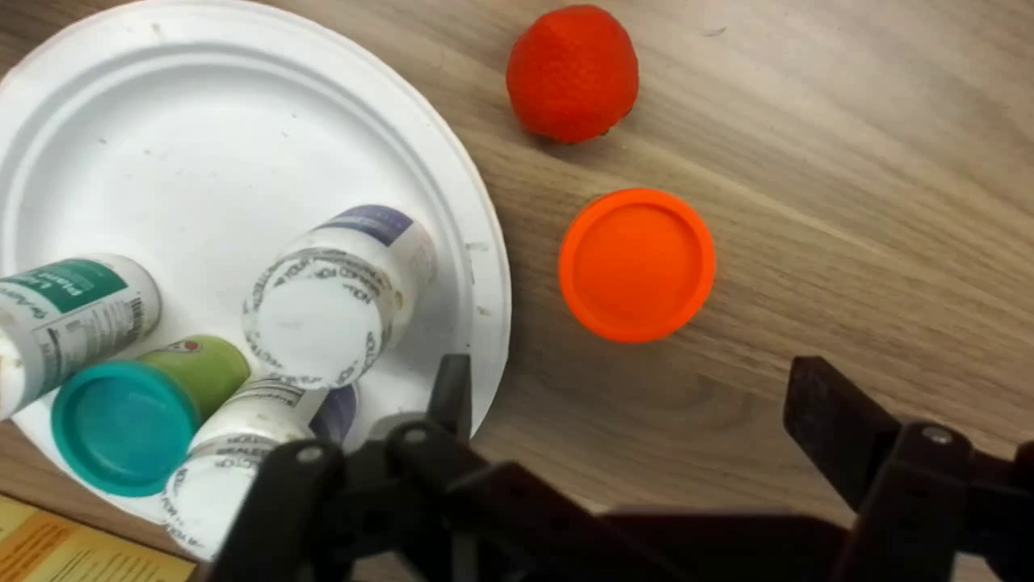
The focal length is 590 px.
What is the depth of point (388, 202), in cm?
24.1
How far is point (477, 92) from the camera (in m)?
0.232
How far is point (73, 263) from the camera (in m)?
0.228
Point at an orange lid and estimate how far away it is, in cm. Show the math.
Pixel: (636, 249)
Edges: (559, 265), (715, 265)
Apparent span = 715 − 559 = 156 px
Physical span ≈ 5.1 cm
Depth = focal length × physical span ÷ apparent span = 590 × 5.1 ÷ 156 = 19.3 cm
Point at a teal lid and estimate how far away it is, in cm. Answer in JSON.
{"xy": [123, 415], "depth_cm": 21.6}
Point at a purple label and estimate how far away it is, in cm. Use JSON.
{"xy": [371, 219], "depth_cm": 20.8}
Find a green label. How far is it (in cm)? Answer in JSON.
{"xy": [73, 281], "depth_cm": 21.7}
